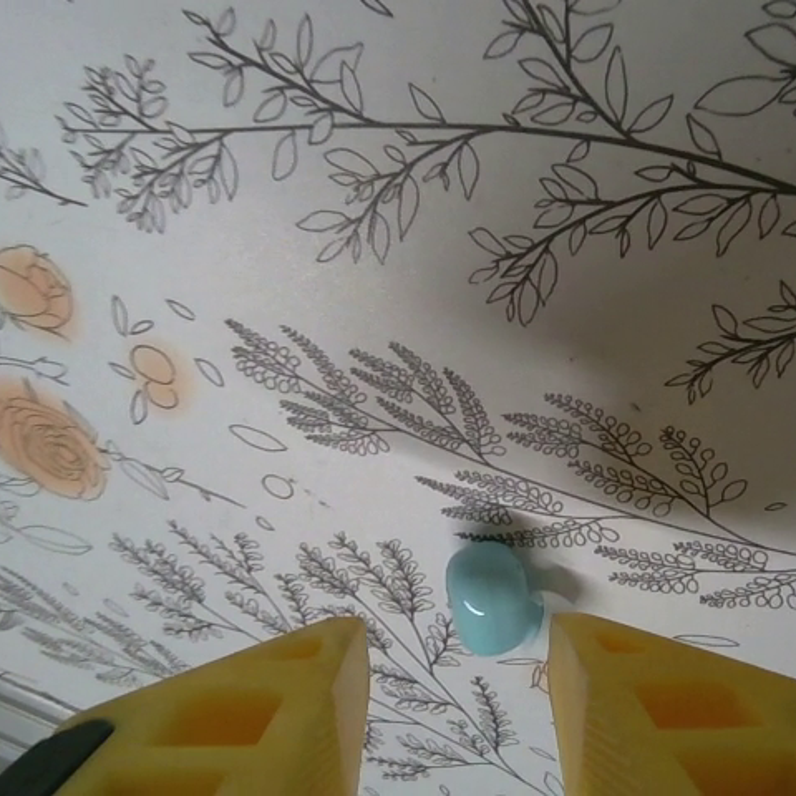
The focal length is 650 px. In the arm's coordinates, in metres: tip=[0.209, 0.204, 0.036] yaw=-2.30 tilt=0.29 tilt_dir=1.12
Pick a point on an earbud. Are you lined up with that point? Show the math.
Earbud: pixel (493, 597)
Going straight down, the gripper lands at: (492, 539)
Gap right in the image ≈ 0.002 m
Gap up in the image ≈ -0.008 m
Image right, in the arm's axes = (cos(yaw), sin(yaw)) = (cos(-2.30), sin(-2.30)) = (-0.666, -0.746)
Image up, in the arm's axes = (-sin(yaw), cos(yaw)) = (0.746, -0.666)
Move = gap right × image right + gap up × image up = 0.002 × (-0.666, -0.746) + (-0.008) × (0.746, -0.666) = (-0.007, 0.004) m
New position = tip + move = (0.209, 0.204) + (-0.007, 0.004) = (0.202, 0.208) m
Distance to move = √((-0.007)² + 0.004²) = 0.008 m
Lined up (within 0.02 m)? 0.008 < 0.02, so yes
